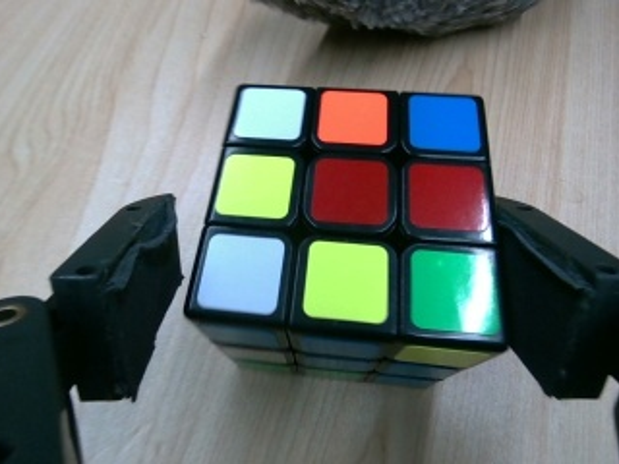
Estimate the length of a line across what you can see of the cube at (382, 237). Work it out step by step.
True size ≈ 5.4 cm
Edges: (204, 226), (496, 244)
Size in pixels = √((496 - 204)² + (244 - 226)²) = 293 px
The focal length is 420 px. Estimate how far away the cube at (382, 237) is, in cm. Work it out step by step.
Distance from the camera = focal length × true size / size in pixels = 420 × 5.4 / 293 = 7.7 cm
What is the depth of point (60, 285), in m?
0.067
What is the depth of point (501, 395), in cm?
11.6
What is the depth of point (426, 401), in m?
0.117
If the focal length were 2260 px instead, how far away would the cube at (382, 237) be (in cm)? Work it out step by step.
Distance from the camera = focal length × true size / size in pixels = 2260 × 5.4 / 293 = 41.7 cm
